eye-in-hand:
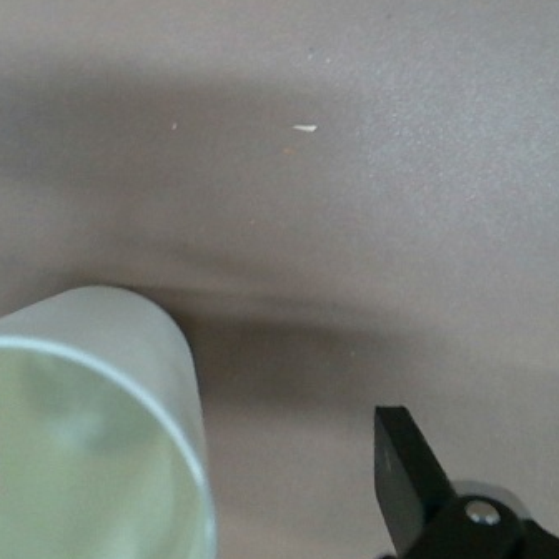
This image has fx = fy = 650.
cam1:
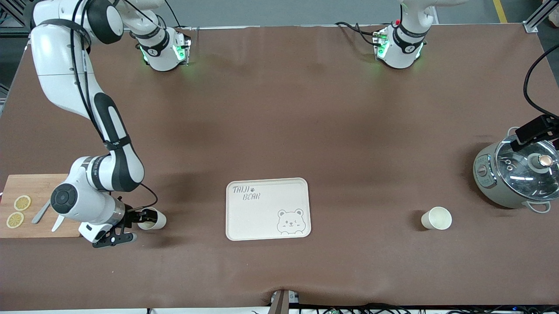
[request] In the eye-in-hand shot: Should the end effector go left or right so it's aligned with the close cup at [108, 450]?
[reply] left
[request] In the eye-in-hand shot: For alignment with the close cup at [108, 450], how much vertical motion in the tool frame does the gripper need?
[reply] down by 2.6 cm
